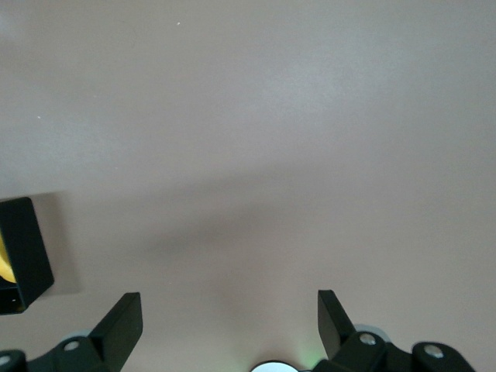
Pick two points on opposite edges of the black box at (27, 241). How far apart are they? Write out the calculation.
True size ≈ 23.5 cm
Edges: (27, 198), (27, 308)
Size in pixels = 308 − 198 = 110 px
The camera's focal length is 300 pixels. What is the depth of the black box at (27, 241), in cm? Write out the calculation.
Depth = focal length × true size / size in pixels = 300 × 23.5 / 110 = 64.1 cm
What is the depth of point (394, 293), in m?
0.652
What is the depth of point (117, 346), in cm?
12.2
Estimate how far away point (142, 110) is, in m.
0.626
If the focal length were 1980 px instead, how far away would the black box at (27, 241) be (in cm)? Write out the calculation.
Depth = focal length × true size / size in pixels = 1980 × 23.5 / 110 = 423.0 cm
